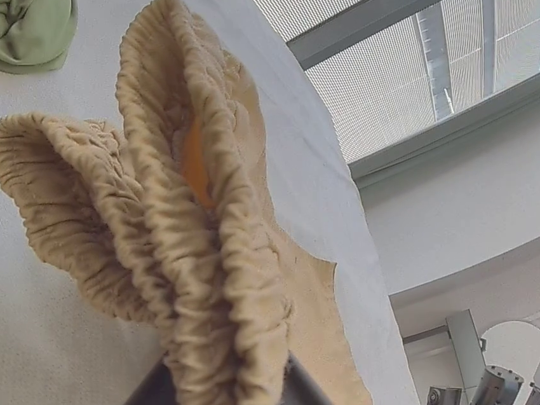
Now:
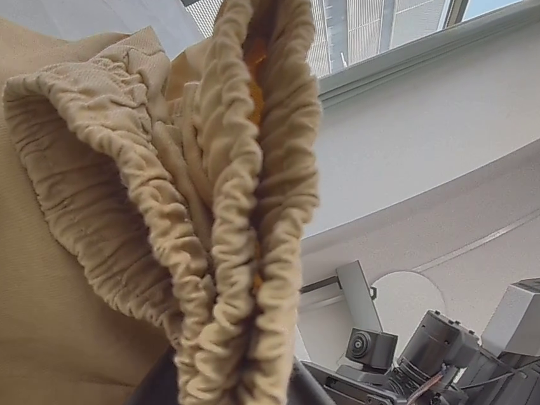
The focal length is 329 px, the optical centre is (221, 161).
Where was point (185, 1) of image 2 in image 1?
[304, 65]
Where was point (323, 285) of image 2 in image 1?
[432, 334]
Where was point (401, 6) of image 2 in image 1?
[502, 47]
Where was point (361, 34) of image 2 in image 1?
[467, 81]
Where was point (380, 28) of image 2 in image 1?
[482, 70]
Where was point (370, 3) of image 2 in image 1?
[473, 51]
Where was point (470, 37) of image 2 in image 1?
out of view
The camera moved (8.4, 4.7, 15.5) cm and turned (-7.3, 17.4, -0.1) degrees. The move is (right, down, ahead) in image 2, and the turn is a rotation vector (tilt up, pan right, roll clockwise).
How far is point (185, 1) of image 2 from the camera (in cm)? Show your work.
Match in image 1: (304, 65)
Lens distortion: too large to triangulate
Depth by eye ≈ 129.1 cm
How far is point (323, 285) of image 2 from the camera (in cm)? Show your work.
Match in image 1: (432, 334)
Lens distortion: too large to triangulate
Depth by eye ≈ 224.7 cm
